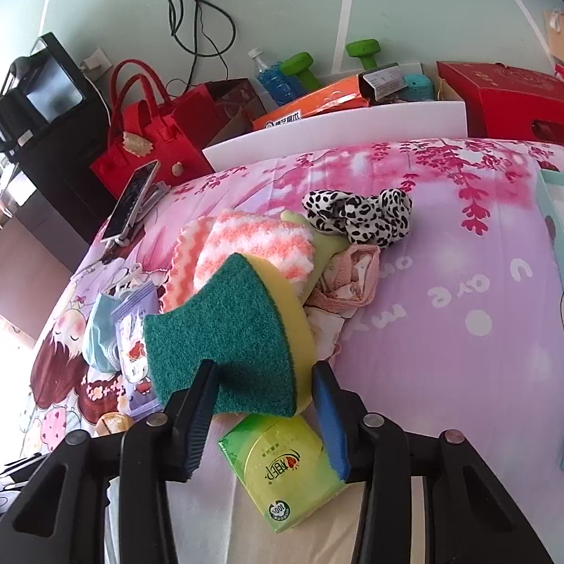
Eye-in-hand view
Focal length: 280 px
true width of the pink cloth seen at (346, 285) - 3.5 cm
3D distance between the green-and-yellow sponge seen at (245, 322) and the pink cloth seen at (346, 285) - 8.1 cm
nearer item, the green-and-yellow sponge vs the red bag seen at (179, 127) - The green-and-yellow sponge
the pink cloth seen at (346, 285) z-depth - 16.7 cm
